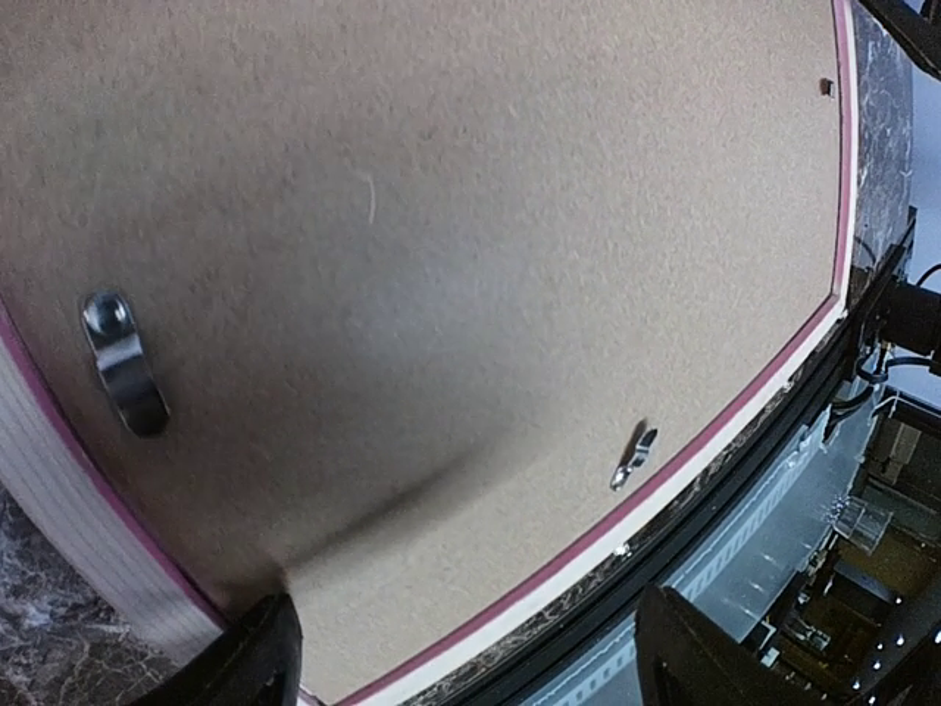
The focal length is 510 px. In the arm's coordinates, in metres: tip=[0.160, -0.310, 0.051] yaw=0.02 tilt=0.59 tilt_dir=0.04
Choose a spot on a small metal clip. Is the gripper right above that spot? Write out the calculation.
Small metal clip: pixel (122, 366)
Where the gripper would land: (399, 541)
Gap right in the picture ≈ -0.047 m
Gap up in the picture ≈ 0.057 m
Picture right, in the arm's axes = (cos(yaw), sin(yaw)) = (cos(0.02), sin(0.02)) = (1.000, 0.020)
Picture up, in the arm's axes = (-sin(yaw), cos(yaw)) = (-0.020, 1.000)
Move = gap right * picture right + gap up * picture up = -0.047 * (1.000, 0.020) + 0.057 * (-0.020, 1.000) = (-0.048, 0.056) m
Goal = tip + move = (0.160, -0.310) + (-0.048, 0.056) = (0.112, -0.254) m
Length of the move = sqrt((-0.048)^2 + 0.056^2) = 0.074 m
Lined up (within 0.02 m)? 0.074 >= 0.02, so no
